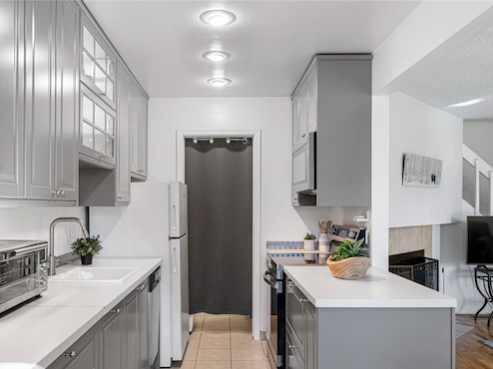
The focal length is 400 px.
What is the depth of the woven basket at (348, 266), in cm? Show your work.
Opposite edges: (326, 265), (371, 262)
Physical size ≈ 28.0 cm
Size in the image = √((371 - 326)² + (265 - 262)²) = 45 px
Distance = focal length · physical size / size in the image = 400 · 28.0 / 45 = 248.9 cm
